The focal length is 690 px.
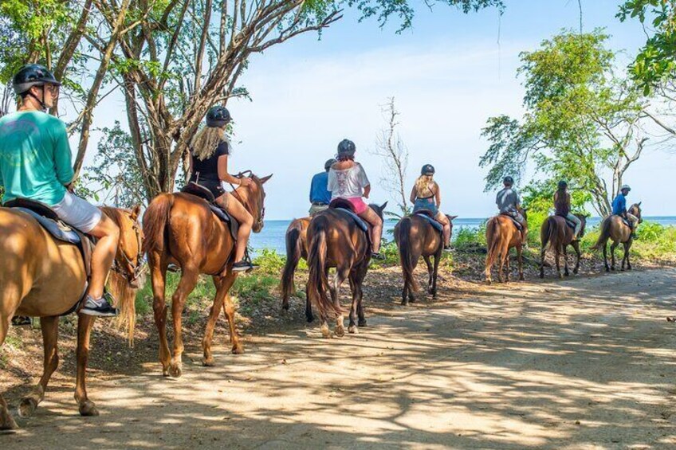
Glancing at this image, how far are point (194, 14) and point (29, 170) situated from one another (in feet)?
36.7

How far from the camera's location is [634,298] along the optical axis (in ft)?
47.7

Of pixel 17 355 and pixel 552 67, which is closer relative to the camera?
pixel 17 355

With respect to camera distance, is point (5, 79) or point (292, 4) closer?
point (5, 79)

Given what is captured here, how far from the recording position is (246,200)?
29.4 ft

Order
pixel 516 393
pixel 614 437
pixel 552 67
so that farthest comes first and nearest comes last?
pixel 552 67 > pixel 516 393 > pixel 614 437

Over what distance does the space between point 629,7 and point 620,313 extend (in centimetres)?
527

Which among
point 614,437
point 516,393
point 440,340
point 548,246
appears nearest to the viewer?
point 614,437

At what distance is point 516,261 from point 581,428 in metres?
16.6

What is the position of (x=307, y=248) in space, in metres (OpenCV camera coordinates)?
(-0.49, 0.38, 10.98)

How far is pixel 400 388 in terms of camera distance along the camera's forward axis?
6762mm

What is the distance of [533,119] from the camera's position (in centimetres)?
3222

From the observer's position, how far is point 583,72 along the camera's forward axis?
103 feet

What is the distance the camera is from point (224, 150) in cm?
812

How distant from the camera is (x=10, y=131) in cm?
536

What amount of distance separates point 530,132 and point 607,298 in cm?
1876

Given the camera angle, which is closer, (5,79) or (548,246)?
(5,79)

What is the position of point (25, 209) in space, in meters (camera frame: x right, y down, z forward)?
(-2.43, -0.12, 5.39)

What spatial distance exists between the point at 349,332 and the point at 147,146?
6537mm

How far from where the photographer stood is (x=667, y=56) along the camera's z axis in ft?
38.5

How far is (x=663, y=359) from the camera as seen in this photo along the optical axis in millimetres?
8055

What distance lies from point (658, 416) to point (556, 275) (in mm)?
14967

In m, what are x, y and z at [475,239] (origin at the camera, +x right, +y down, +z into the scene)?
(4.64, 0.48, 23.38)
